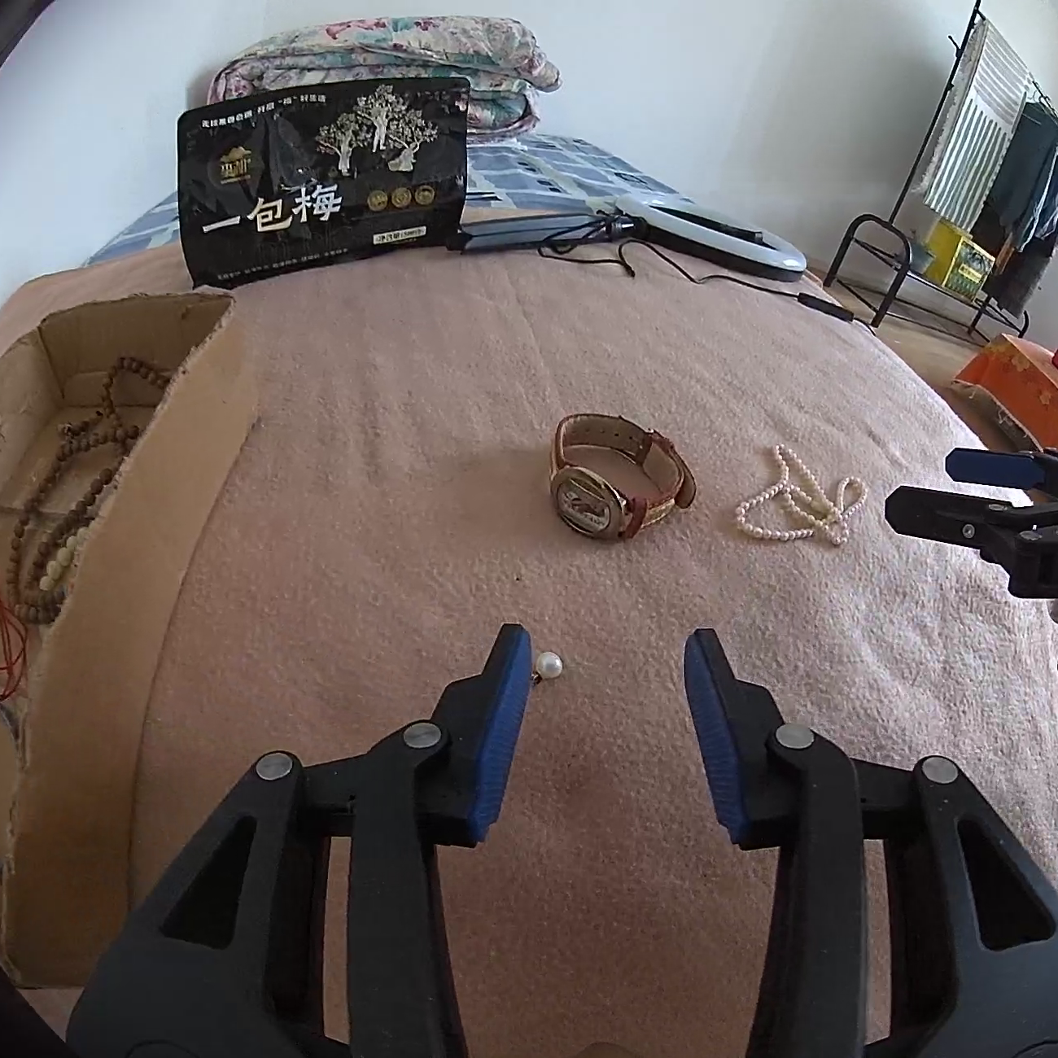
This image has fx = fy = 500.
To get the black snack bag near x=318, y=174 out of the picture by the shortest sideways route, do I slide it left or right?
Left
Suppose I mirror this picture across its vertical axis. Would the black snack bag near x=318, y=174 then appear on the left or right?
Right
If the cardboard box near x=215, y=402 were slid sideways to the farther side edge of the photo, which edge would it reach, right or left?
Right
